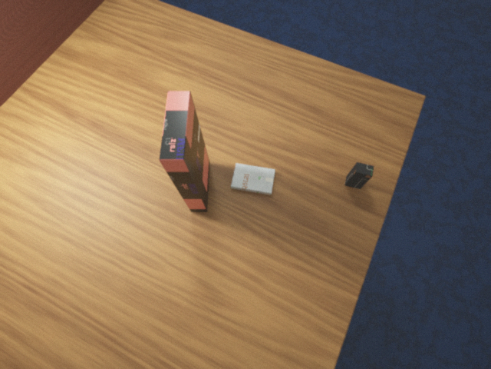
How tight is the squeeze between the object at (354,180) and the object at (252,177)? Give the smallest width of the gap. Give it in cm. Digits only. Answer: 12.4
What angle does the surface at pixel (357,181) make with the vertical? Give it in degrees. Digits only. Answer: 0
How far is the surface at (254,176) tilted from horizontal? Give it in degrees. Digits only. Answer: 0
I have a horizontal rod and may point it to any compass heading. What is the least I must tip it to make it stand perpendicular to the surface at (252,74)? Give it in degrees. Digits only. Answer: 90
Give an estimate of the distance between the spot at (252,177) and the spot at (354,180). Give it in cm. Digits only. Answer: 17.1
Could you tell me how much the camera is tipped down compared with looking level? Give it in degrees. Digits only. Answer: 68
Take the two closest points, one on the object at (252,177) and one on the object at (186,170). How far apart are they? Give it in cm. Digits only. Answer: 3.9
